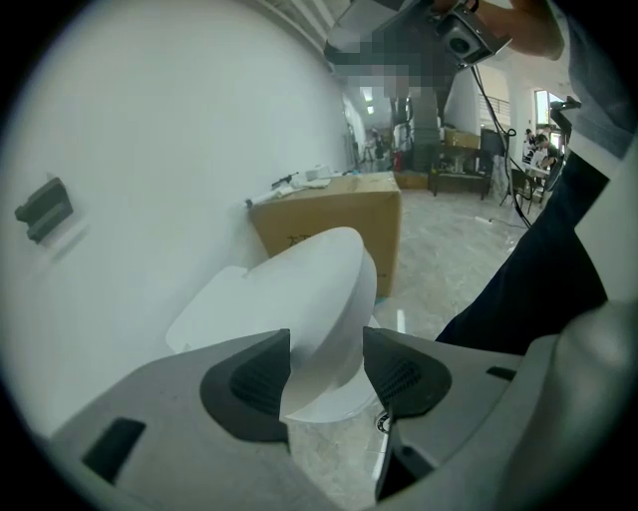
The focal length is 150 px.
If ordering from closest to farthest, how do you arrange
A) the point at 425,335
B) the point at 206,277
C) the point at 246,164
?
the point at 206,277, the point at 425,335, the point at 246,164

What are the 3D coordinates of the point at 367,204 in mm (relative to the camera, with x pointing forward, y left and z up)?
(598, -179, 220)

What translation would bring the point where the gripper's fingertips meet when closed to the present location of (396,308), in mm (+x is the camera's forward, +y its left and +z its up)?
(727, -427, -263)

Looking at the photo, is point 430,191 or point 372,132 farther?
point 372,132

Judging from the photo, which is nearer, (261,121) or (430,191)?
(261,121)

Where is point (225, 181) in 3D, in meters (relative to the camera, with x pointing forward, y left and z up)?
(0.657, 0.514, 0.394)

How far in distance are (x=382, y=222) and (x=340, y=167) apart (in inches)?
95.84

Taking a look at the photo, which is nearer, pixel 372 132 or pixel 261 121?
pixel 261 121

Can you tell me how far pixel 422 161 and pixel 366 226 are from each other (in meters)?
2.964

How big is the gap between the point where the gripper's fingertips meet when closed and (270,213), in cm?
78.4

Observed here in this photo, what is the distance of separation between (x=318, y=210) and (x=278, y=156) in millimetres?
733

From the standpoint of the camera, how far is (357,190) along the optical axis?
2.067 ft

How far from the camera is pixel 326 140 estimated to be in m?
1.865

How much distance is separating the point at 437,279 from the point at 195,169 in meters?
1.540

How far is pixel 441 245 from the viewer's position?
1.188 m

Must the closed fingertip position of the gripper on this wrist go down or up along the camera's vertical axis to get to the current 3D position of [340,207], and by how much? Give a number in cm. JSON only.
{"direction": "up", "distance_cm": 27.2}

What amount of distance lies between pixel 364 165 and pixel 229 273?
13.615 ft

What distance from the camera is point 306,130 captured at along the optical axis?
135.1 centimetres

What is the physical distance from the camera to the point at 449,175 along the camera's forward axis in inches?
78.45

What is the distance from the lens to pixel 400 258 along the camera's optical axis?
45.65 inches

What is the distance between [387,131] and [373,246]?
15.372ft

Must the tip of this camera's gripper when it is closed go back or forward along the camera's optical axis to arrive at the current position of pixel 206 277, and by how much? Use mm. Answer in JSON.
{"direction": "forward", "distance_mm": 496}

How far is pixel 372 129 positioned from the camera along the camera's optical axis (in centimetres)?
348.2

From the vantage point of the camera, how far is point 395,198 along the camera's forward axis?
54.8 centimetres

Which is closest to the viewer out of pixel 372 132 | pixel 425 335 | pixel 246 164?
pixel 425 335

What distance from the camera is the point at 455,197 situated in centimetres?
201.0

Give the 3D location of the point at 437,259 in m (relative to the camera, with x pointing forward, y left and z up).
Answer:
(1.059, -0.914, -0.027)
